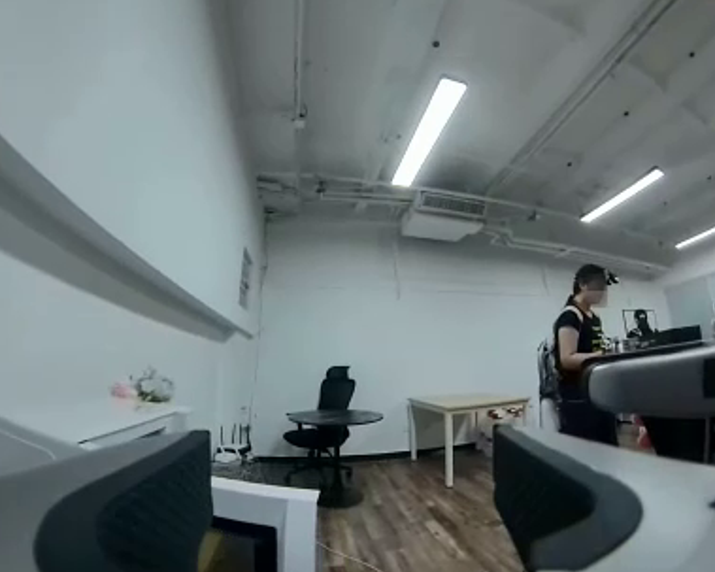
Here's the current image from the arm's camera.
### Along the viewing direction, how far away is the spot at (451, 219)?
339.1 centimeters.

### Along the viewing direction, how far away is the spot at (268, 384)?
310.1 centimeters.

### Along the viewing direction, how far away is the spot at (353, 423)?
199.1 centimeters.

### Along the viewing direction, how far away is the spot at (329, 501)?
199.8 centimeters.

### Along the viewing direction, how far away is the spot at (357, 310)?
357.5 centimeters.

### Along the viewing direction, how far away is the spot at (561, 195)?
370.9 centimeters.

